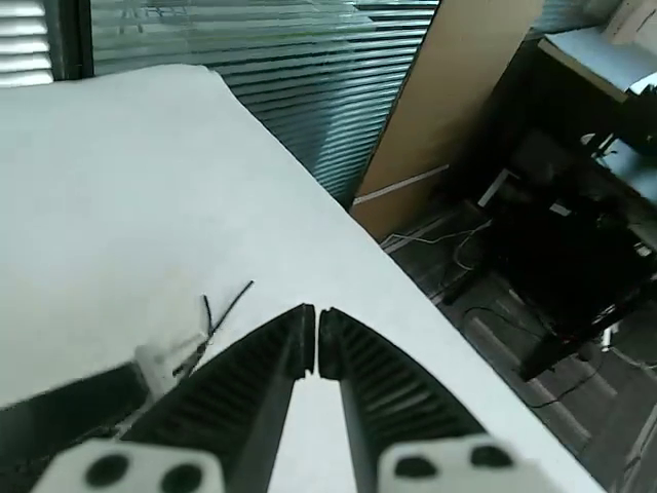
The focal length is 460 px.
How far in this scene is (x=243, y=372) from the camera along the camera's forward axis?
0.103m

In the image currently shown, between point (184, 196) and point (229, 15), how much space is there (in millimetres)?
367

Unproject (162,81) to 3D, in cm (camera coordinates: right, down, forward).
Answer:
(-23.6, -22.2, 62.5)

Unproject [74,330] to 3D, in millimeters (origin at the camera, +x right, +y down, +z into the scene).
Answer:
(-220, 69, 387)

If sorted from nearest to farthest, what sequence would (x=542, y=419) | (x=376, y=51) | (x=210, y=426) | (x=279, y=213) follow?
(x=210, y=426)
(x=279, y=213)
(x=376, y=51)
(x=542, y=419)

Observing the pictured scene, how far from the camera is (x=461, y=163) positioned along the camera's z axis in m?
1.632

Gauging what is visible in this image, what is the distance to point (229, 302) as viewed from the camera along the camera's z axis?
0.445 meters

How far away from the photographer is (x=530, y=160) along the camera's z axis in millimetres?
1536

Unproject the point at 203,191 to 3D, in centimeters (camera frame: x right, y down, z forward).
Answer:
(-15.2, -6.3, 52.3)

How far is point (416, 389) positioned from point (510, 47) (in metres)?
1.351

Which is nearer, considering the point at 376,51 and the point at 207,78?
the point at 207,78

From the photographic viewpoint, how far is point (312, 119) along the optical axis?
1.007 m

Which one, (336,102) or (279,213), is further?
(336,102)

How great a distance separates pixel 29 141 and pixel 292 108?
53.1cm

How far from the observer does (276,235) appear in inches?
20.19

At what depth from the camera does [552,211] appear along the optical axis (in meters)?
1.487

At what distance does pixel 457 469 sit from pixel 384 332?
404mm

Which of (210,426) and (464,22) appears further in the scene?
(464,22)

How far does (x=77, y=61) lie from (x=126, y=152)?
0.607 ft

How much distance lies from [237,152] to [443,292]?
1080mm

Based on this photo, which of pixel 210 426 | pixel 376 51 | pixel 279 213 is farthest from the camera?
pixel 376 51

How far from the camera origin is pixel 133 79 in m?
0.613

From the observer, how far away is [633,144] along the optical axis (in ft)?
3.711
